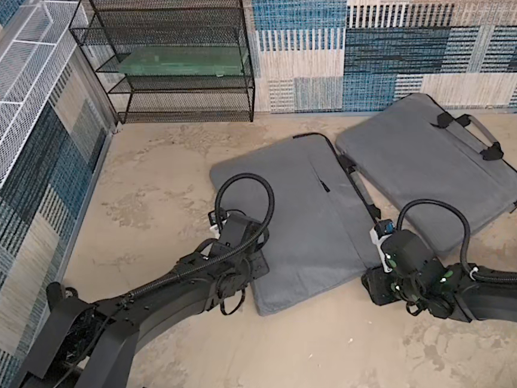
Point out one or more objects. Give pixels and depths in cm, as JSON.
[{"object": "grey zippered laptop sleeve", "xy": [322, 236], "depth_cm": 96.2}]
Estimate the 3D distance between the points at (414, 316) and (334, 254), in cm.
20.2
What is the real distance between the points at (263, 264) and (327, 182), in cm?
27.5
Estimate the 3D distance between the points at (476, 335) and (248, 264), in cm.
45.5
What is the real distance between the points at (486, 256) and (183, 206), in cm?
68.7
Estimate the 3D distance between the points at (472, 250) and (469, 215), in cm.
7.5
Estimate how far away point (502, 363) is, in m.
0.83
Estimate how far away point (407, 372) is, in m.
0.82
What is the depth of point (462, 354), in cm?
84.6
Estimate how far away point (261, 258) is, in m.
0.84
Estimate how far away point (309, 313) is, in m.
0.89
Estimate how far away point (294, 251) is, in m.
0.94
